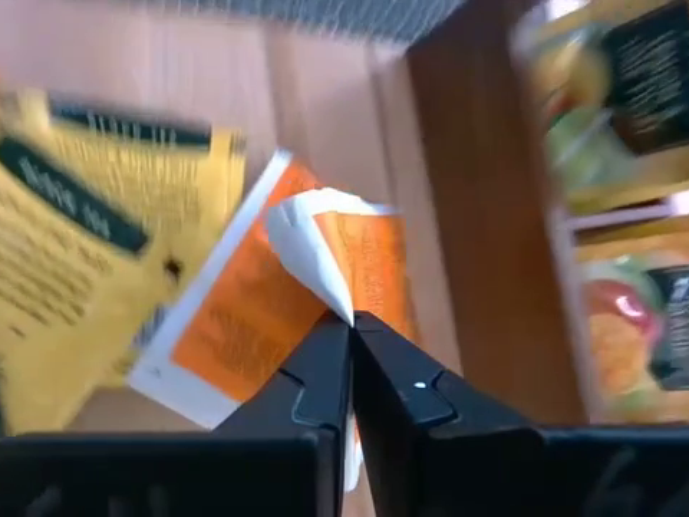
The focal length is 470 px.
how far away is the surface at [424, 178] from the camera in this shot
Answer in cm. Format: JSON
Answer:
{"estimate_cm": 18.7}
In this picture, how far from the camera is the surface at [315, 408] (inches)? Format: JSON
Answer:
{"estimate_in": 2.5}
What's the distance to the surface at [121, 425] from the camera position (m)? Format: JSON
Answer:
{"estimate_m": 0.117}
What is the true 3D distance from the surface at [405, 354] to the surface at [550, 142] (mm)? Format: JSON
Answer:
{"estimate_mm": 120}
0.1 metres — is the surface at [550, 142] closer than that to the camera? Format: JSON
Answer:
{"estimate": false}
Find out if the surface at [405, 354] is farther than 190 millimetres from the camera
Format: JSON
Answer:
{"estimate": false}
